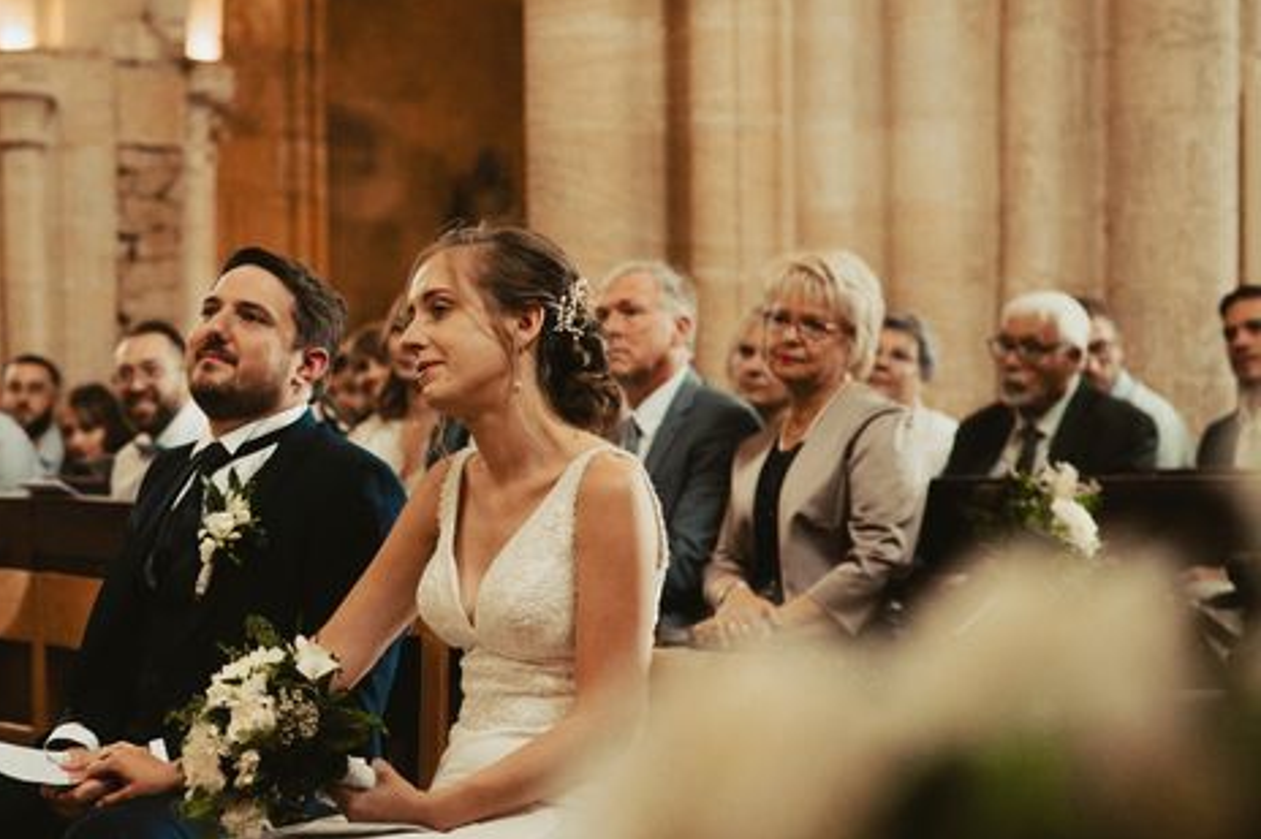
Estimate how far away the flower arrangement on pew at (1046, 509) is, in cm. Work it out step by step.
Opposite edges: (990, 516), (1095, 515)
Physical size ≈ 21.5 cm
Size in the image = sqrt((1095 - 990)^2 + (516 - 515)^2) = 105 px
Focal length ≈ 2570 px
Depth = focal length * physical size / size in the image = 2570 * 21.5 / 105 = 526.2 cm
